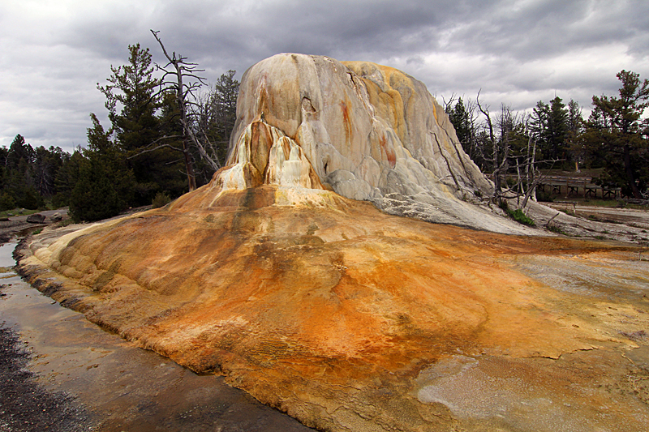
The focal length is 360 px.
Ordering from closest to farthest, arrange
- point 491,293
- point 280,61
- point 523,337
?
point 523,337
point 491,293
point 280,61

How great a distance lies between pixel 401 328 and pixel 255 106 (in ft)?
28.4

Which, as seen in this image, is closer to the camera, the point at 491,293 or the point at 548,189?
the point at 491,293

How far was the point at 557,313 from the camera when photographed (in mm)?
5016

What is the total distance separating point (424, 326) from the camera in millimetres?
4855

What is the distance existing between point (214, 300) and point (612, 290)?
248 inches

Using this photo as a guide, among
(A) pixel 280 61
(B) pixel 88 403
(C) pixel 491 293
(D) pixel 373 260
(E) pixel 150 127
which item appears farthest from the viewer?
(E) pixel 150 127

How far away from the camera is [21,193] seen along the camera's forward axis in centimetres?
3500

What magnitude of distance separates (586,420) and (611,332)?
194cm

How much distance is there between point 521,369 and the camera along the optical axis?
3775 millimetres

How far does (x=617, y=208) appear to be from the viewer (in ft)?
70.2

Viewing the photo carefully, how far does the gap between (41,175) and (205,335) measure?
54.7 m

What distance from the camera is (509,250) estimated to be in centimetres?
802

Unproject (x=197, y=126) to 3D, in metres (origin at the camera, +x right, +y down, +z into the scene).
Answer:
(-10.91, -7.67, 31.28)

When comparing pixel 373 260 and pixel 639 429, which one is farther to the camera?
pixel 373 260

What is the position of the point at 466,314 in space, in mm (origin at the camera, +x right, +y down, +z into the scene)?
(1984, 1387, 5102)

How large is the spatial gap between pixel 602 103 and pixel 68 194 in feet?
137

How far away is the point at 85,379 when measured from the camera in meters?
4.14

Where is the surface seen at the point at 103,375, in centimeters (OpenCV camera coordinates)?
(-256, 185, 422)

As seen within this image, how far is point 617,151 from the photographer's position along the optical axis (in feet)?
80.4

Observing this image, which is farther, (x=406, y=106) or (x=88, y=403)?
(x=406, y=106)

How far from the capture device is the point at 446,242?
823cm

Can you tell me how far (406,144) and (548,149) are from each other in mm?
32436
